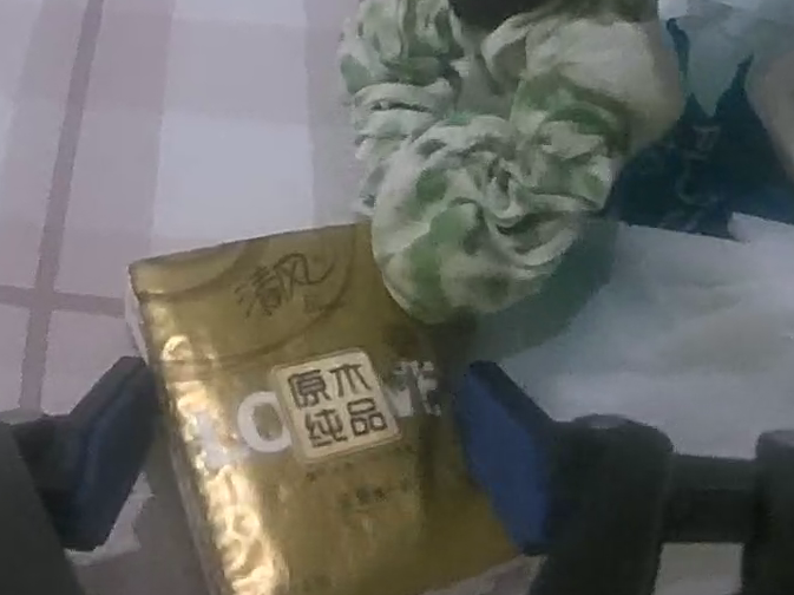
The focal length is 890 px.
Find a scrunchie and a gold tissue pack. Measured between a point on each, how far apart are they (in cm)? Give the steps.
Scrunchie: at (491, 143), depth ≈ 14.0 cm
Gold tissue pack: at (334, 501), depth ≈ 14.1 cm
Gap in the image plane ≈ 6.5 cm
Depth gap = 14.1 - 14.0 = 0.1 cm
Distance = sqrt(gap in the image plane^2 + depth gap^2) = sqrt(6.5^2 + 0.1^2) = 6.5 cm
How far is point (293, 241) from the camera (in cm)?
17.1
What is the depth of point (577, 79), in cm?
13.4
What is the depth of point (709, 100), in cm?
18.1
